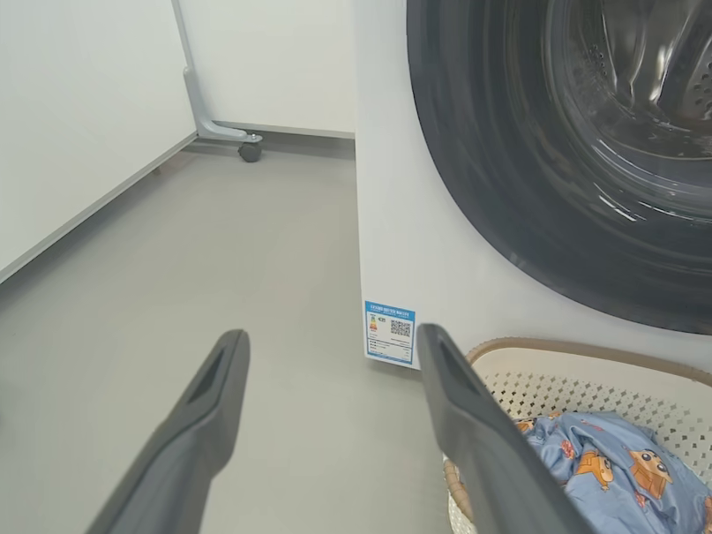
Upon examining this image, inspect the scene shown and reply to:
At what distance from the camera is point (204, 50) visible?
1085mm

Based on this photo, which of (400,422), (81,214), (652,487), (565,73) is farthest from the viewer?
(81,214)

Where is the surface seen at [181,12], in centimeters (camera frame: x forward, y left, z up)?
(104.2, 42.3, 61.8)

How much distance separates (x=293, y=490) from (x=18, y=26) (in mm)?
855

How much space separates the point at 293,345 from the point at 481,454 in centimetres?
61.9

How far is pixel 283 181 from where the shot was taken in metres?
1.105

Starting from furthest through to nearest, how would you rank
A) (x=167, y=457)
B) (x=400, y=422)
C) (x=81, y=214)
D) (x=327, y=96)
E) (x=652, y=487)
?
(x=327, y=96)
(x=81, y=214)
(x=400, y=422)
(x=652, y=487)
(x=167, y=457)

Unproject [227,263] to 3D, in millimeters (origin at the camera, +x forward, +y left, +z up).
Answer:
(841, 253, 7)

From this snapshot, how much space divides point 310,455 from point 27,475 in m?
0.364

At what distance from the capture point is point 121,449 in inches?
21.06

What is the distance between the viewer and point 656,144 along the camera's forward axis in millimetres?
379

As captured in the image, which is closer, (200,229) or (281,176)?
(200,229)

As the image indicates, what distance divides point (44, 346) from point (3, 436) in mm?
168

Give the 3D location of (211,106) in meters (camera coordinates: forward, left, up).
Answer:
(1.186, 0.397, 0.442)

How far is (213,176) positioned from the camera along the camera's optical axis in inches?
44.76

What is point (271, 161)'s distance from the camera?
3.941ft

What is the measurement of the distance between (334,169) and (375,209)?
0.716 m

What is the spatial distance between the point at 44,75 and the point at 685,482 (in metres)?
1.108

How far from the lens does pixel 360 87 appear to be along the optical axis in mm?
382

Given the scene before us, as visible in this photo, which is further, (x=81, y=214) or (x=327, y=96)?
(x=327, y=96)

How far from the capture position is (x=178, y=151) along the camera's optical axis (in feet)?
3.817

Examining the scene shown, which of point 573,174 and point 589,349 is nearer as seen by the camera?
point 573,174

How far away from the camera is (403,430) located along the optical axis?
1.829 feet
